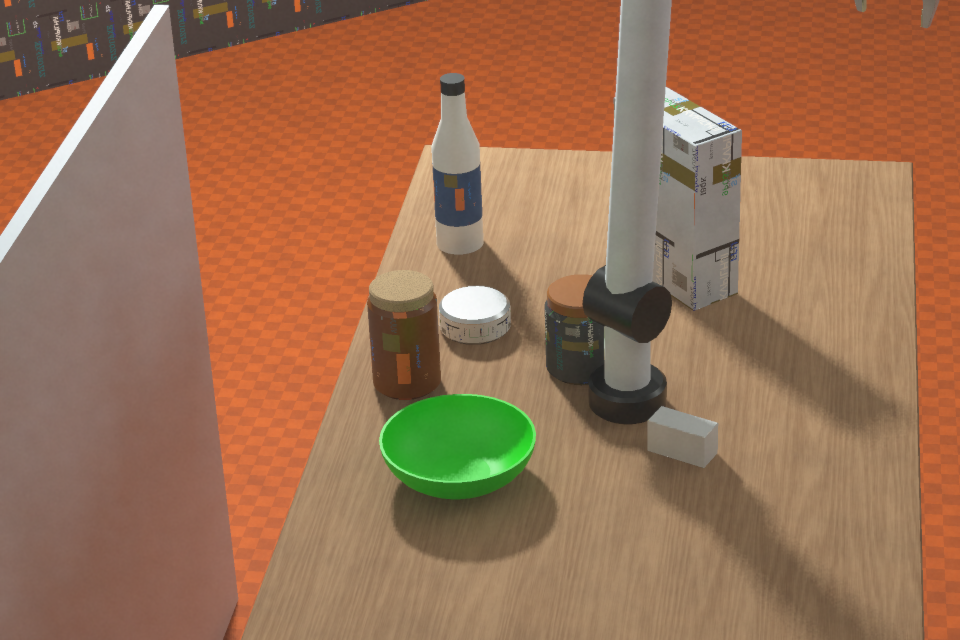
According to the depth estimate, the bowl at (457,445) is 2.50 metres from the camera.
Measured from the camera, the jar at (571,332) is 2.56 metres away.
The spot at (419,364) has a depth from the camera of 2.56 metres.
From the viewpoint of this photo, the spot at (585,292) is 2.49 metres away.
